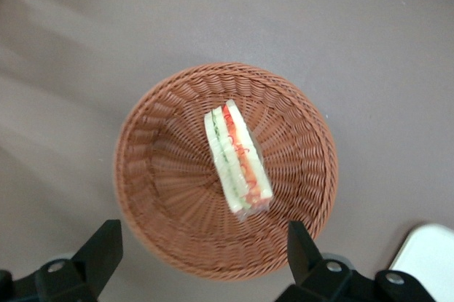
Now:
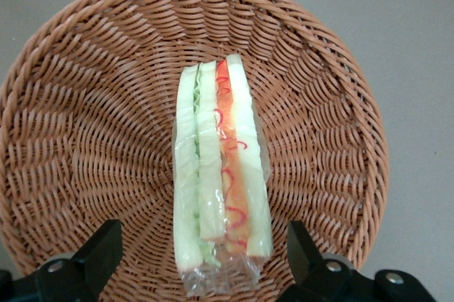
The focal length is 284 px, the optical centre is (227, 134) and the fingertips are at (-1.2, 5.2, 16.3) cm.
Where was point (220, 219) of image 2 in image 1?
[244, 186]
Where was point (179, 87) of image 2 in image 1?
[206, 128]
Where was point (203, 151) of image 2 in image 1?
[229, 159]
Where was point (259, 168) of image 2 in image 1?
[257, 159]
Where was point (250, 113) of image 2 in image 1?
[247, 133]
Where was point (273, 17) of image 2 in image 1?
[243, 77]
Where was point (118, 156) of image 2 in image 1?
[181, 174]
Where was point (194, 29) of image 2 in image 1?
[203, 91]
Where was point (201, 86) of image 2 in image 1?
[217, 124]
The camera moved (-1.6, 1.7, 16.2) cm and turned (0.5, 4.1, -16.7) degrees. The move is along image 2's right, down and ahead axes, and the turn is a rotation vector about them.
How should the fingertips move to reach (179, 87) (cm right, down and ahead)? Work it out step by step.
Match in image 1: (206, 128)
Lens distortion: small
Corrected for the turn = (206, 128) rotated by (-0.5, -4.1, 16.7) degrees = (188, 122)
Parallax in y = 122 − 87 = 35 px
Pixels from centre = 122 − 134 = -12 px
Depth = (focal length × move down − pixels from centre × move ahead) / parallax = (284 × 1.7 − (-12) × 16.2) / 35 = (482.8 − (-194.4)) / 35 = 677.2 / 35 = 19.3 cm
Right of the camera = (x − centre x) × depth / focal length = (179 − 227) × 19.3 / 284 = -3.3 cm
Down from the camera = (y − centre y) × depth / focal length = (87 − 134) × 19.3 / 284 = -3.2 cm
From the fingertips = (right, down, depth) − fingertips = (-3.3, -3.2, 19.3) − (-1.2, 5.2, 16.3) = (-2.1, -8.4, 3.0) cm
Would closing now pinch that exact spot? no
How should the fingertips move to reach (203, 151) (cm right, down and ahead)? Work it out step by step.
Match in image 1: (229, 159)
Lens distortion: small
Corrected for the turn = (229, 159) rotated by (-0.5, -4.1, 16.7) degrees = (201, 158)
Parallax in y = 158 − 151 = 7 px, too small to triangulate
Estimated depth ≈ 15.3 cm
Right of the camera = (x − centre x) × depth / focal length = (203 − 227) × 15.3 / 284 = -1.3 cm
Down from the camera = (y − centre y) × depth / focal length = (151 − 134) × 15.3 / 284 = 0.9 cm
From the fingertips = (right, down, depth) − fingertips = (-1.3, 0.9, 15.3) − (-1.2, 5.2, 16.3) = (-0.1, -4.3, -1.0) cm
Would closing now pinch that exact spot? no
